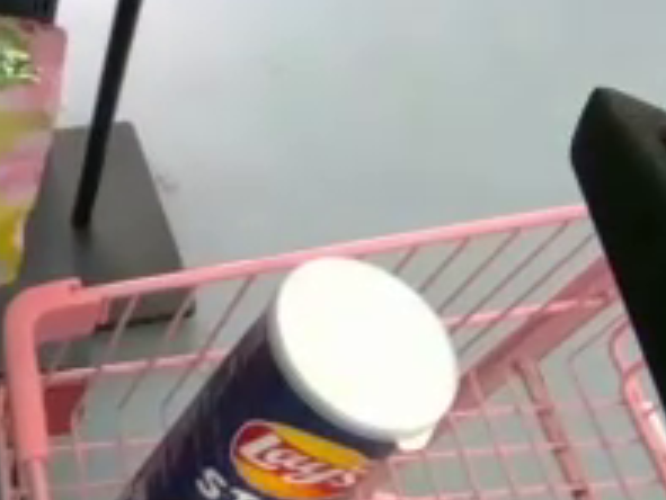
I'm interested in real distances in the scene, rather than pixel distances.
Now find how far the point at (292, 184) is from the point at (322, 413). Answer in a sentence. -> distance from the point at (322, 413) to the point at (292, 184) is roughly 124.6 cm
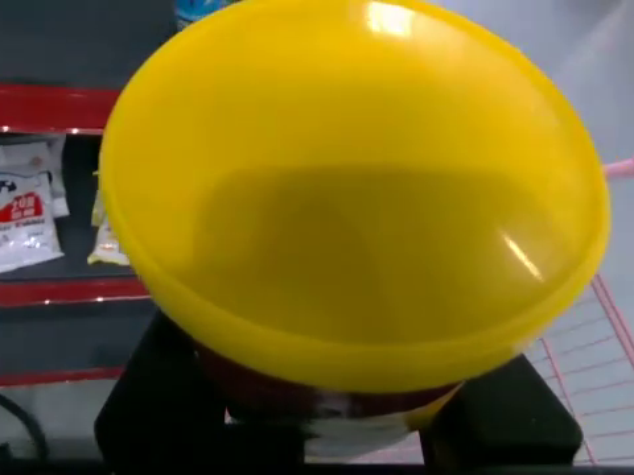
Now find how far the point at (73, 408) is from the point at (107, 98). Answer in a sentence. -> distance from the point at (107, 98) to the point at (73, 408) is roughly 89.1 cm
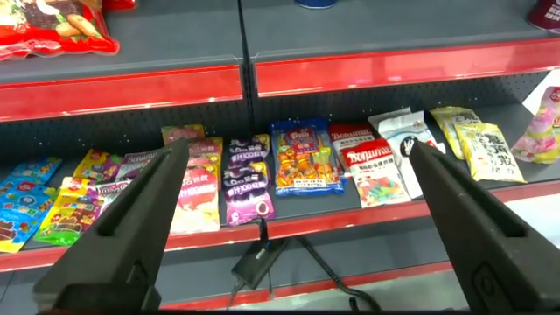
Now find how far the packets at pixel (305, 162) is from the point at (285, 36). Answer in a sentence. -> distance from the point at (285, 36) to the packets at pixel (305, 162) is roughly 38.0 cm
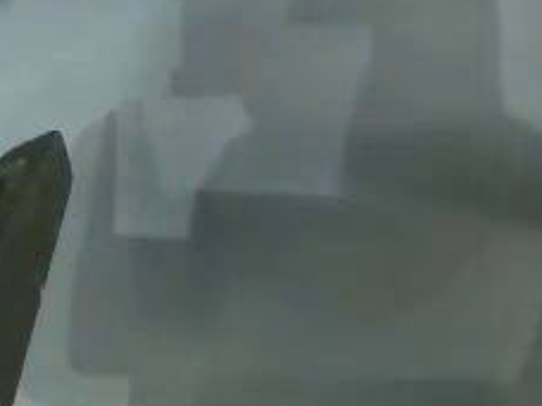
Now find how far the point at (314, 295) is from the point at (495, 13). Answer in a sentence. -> distance from the point at (495, 13) to the point at (314, 295) is roughly 6.3 cm
